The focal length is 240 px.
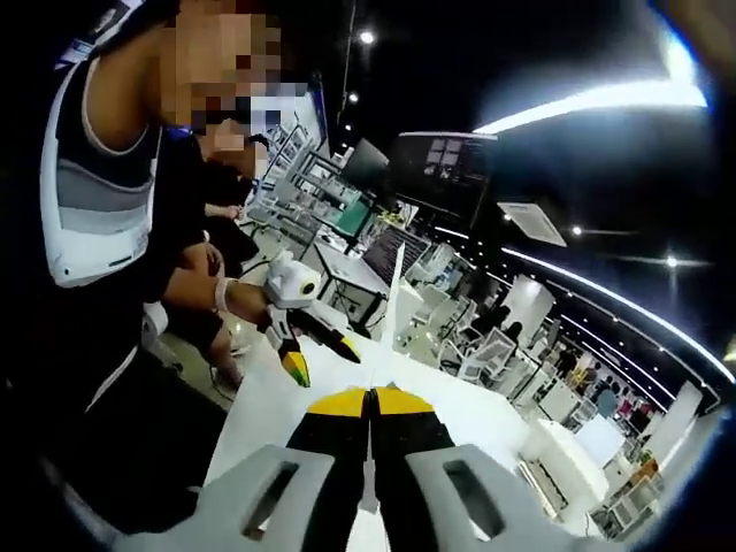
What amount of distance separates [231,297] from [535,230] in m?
3.840

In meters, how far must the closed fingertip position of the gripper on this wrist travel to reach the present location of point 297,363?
0.198

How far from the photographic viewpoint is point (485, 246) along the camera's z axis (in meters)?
5.211

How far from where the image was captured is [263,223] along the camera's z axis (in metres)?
2.635

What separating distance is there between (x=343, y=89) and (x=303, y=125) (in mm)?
947

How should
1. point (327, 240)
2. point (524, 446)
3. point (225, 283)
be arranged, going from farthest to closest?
1. point (327, 240)
2. point (524, 446)
3. point (225, 283)

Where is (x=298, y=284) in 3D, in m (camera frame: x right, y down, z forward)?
(-0.105, 0.008, 0.352)

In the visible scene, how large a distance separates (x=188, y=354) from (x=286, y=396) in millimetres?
1106

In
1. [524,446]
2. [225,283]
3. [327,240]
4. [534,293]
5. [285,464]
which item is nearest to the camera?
[285,464]

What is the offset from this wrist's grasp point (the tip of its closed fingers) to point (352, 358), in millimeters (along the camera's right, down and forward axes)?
(-38, 75, 258)

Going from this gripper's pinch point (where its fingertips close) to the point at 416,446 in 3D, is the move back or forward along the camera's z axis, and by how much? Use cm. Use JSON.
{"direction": "back", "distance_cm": 6.6}

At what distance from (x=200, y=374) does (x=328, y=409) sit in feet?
4.452

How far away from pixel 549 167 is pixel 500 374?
111.45 inches

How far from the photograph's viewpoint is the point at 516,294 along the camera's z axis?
5269 millimetres

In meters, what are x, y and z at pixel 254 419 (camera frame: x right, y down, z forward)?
(-0.179, 0.219, 0.302)

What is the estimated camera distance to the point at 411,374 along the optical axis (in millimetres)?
755

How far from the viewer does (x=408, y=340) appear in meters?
3.355

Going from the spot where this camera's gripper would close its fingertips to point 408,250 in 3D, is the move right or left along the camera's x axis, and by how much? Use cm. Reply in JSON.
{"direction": "right", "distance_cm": 14.7}

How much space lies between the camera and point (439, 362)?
2.182m

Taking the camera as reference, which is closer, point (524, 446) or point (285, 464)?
point (285, 464)

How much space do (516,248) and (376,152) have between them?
4.561 m

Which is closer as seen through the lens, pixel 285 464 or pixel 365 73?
pixel 285 464

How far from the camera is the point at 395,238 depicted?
1.065 metres

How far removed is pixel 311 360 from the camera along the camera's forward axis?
53.8cm

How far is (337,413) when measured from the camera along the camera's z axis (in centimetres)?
8.1

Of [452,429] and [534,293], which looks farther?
[534,293]

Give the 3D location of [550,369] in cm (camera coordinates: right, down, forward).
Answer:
(390.1, 194.0, 385.4)
